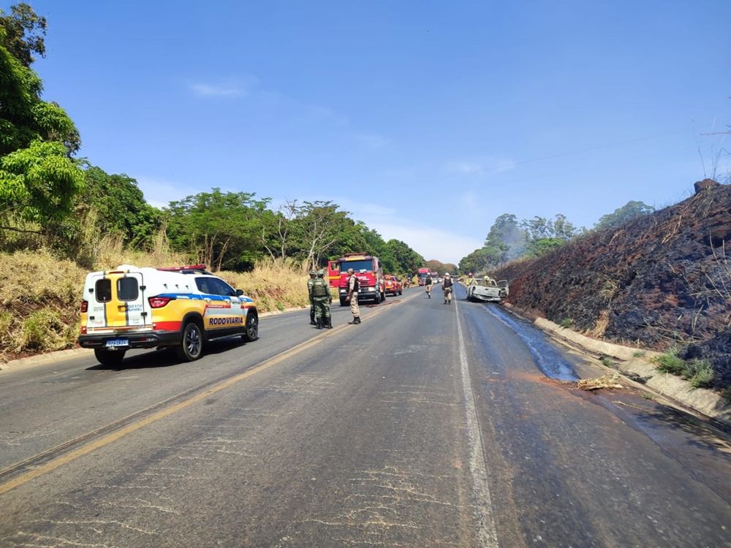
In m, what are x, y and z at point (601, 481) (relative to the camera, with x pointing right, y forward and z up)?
(1.98, 3.76, -1.74)

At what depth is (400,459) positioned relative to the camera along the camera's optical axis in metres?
4.07

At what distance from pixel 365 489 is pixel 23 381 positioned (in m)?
7.39

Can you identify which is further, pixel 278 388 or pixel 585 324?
pixel 585 324

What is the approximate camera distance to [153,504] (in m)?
3.23

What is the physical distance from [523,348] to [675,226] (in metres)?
6.18

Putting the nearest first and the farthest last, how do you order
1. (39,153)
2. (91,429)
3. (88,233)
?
(91,429)
(39,153)
(88,233)

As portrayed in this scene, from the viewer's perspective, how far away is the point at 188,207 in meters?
39.2

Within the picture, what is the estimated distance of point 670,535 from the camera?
2943 millimetres

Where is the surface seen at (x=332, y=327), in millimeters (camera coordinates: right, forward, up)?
(-1059, 14562, -1749)

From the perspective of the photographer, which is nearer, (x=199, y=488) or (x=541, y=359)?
(x=199, y=488)

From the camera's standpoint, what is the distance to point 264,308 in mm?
24234

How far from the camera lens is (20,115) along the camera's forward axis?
12.7m

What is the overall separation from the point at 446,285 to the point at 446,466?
2554 cm

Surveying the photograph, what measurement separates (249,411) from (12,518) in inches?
104

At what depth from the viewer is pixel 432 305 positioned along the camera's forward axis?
2684 centimetres

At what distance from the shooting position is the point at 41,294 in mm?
11859

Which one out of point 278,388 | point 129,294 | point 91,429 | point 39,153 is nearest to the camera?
point 91,429

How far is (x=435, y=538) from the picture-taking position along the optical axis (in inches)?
113

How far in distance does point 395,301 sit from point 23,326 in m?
23.0

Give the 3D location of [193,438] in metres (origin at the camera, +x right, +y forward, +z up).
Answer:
(-1.76, 4.56, -1.67)

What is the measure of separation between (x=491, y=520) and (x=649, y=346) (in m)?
8.21

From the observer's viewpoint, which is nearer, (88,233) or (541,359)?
(541,359)
